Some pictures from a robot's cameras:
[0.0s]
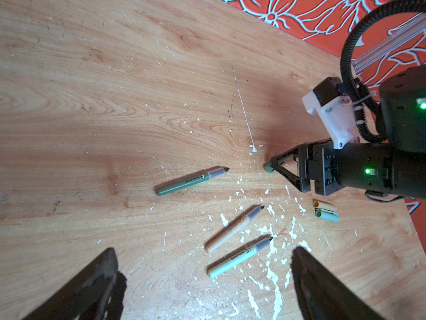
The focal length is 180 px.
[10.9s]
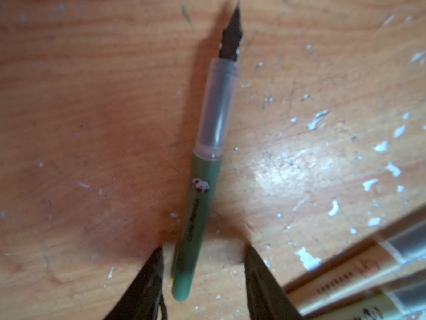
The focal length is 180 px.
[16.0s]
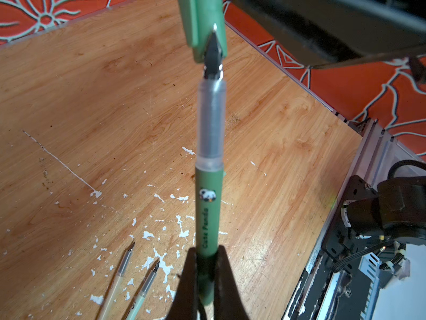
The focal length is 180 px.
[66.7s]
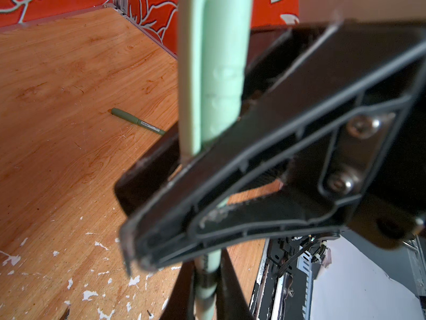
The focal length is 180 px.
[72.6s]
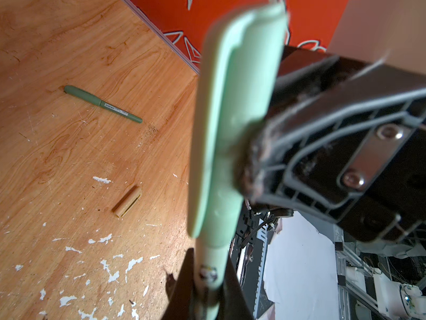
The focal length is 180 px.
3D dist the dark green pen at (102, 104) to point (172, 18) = 35.5 centimeters
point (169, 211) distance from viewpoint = 36.2 centimeters
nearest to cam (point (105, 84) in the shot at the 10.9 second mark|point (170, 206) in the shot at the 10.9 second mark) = point (105, 84) in the shot at the 10.9 second mark
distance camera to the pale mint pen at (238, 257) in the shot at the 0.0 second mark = 26.4 centimeters
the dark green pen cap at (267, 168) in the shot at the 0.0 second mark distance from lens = 34.5 centimeters
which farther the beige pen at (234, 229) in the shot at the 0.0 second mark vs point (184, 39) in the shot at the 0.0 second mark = point (184, 39) in the shot at the 0.0 second mark
